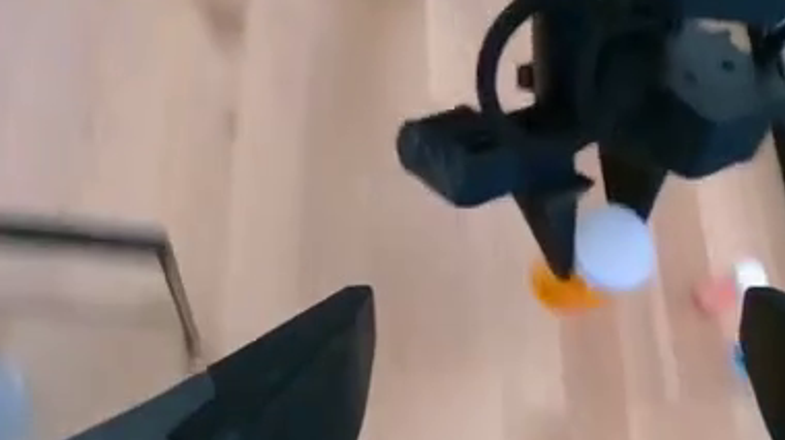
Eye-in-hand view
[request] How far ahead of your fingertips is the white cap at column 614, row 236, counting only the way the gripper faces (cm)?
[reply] 21.9 centimeters
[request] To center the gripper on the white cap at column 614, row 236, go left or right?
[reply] right
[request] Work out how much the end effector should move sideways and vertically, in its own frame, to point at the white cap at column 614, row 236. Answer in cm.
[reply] 5.6 centimeters right, 7.5 centimeters down
